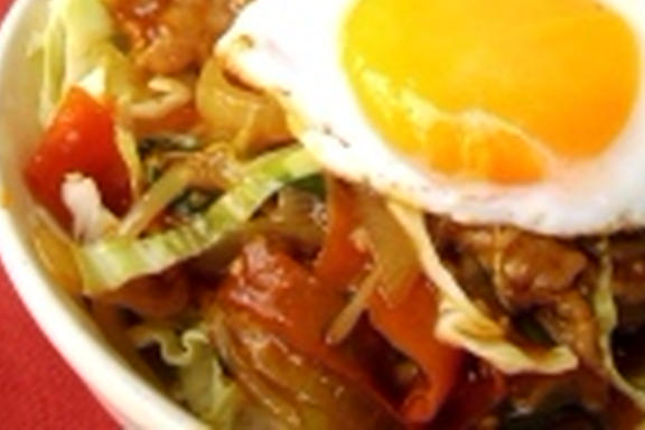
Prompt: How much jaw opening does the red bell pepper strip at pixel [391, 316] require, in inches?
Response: Just about 0.4 in.

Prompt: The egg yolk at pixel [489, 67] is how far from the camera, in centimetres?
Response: The depth is 31.7 cm.

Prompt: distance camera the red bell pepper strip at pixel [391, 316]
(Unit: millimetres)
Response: The camera is 314 mm from the red bell pepper strip at pixel [391, 316].

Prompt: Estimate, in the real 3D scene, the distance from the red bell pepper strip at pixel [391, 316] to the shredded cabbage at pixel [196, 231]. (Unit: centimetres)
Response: 3.2 cm or so.

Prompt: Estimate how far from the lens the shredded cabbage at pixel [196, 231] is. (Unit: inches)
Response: It's roughly 12.8 in from the lens.

